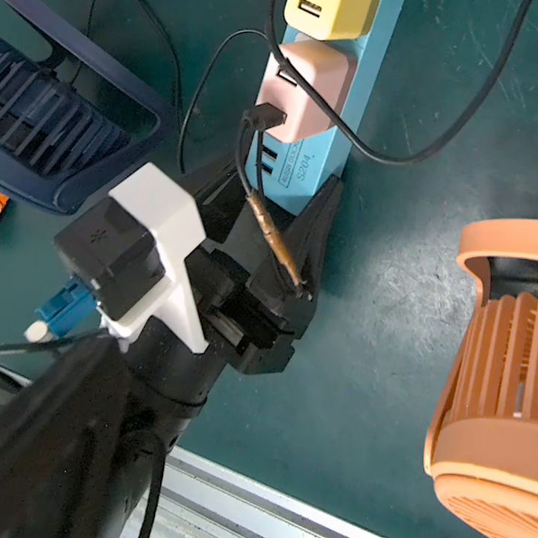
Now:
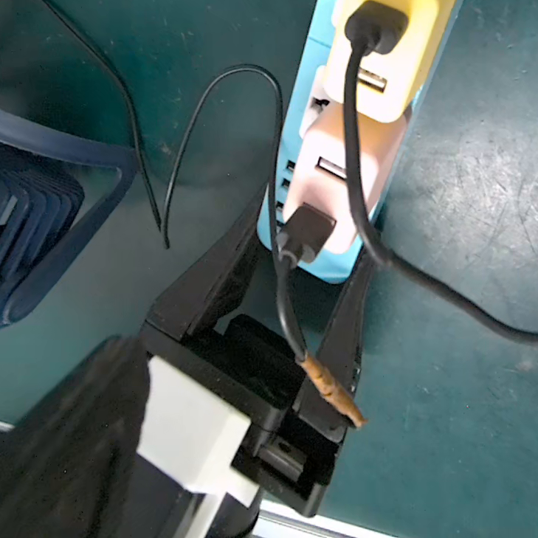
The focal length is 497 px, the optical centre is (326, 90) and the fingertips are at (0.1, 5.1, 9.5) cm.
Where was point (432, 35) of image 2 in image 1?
out of view
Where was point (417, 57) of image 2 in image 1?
out of view
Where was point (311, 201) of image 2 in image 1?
[271, 100]
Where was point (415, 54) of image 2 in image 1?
out of view
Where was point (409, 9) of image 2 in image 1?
out of view
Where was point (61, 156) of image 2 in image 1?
[123, 87]
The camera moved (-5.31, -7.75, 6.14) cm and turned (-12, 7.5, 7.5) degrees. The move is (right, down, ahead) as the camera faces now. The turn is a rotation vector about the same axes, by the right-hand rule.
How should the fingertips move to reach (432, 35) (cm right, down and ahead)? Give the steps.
Match in image 1: out of view, so can't triangulate
Estimated depth ~ 14.3 cm
Right of the camera = (x - centre x) * depth / focal length = (432 - 326) * 14.3 / 497 = 3.0 cm
Down from the camera = (y - centre y) * depth / focal length = (35 - 90) * 14.3 / 497 = -1.6 cm
Offset = (right, down, depth) - fingertips = (3.0, -1.6, 14.3) - (0.1, 5.1, 9.5) = (2.9, -6.7, 4.8) cm
Between the fingers? no
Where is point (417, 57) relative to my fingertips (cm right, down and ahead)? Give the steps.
Match in image 1: out of view, so can't triangulate
Estimated depth ~ 14.1 cm
Right of the camera = (x - centre x) * depth / focal length = (417 - 326) * 14.1 / 497 = 2.6 cm
Down from the camera = (y - centre y) * depth / focal length = (57 - 90) * 14.1 / 497 = -0.9 cm
Offset = (right, down, depth) - fingertips = (2.6, -0.9, 14.1) - (0.1, 5.1, 9.5) = (2.5, -6.0, 4.6) cm
Between the fingers? no
